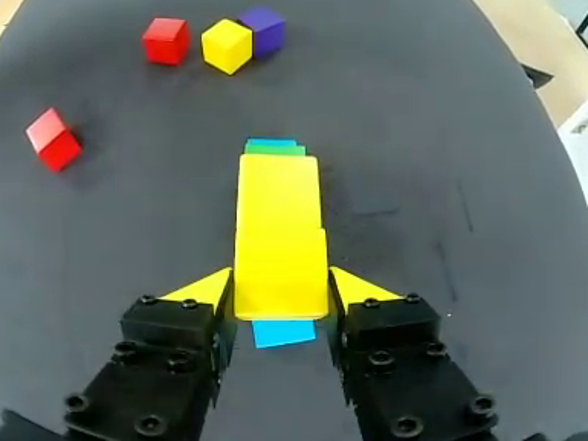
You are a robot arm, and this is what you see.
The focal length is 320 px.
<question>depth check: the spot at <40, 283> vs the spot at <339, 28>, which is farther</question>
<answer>I think the spot at <339, 28>.</answer>
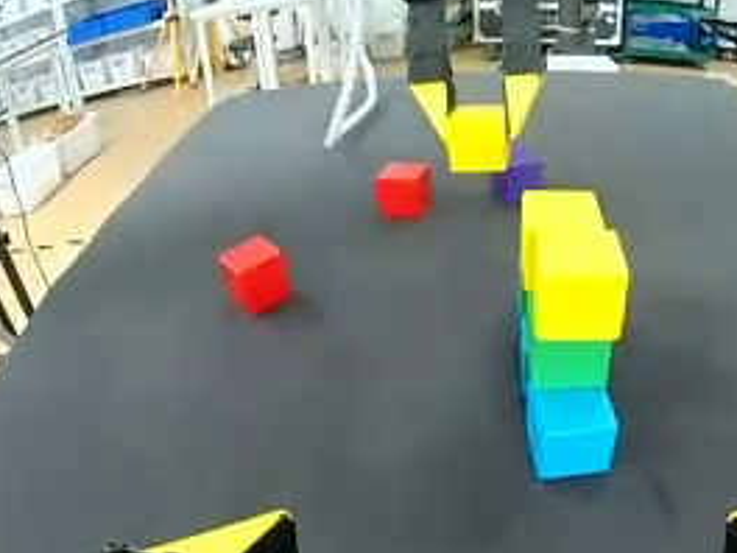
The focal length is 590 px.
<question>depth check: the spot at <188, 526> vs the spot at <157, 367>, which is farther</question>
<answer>I think the spot at <157, 367>.</answer>
